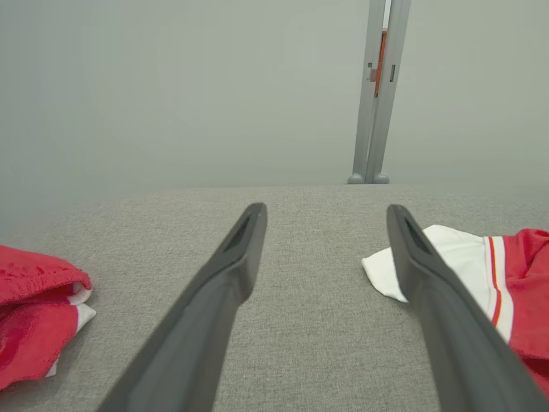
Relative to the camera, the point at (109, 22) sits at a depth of 57.5 cm.
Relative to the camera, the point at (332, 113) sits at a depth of 65.0 cm.
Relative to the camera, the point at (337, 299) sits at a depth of 24.4 cm.
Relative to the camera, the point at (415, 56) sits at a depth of 57.9 cm.
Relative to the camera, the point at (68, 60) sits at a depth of 61.2 cm.
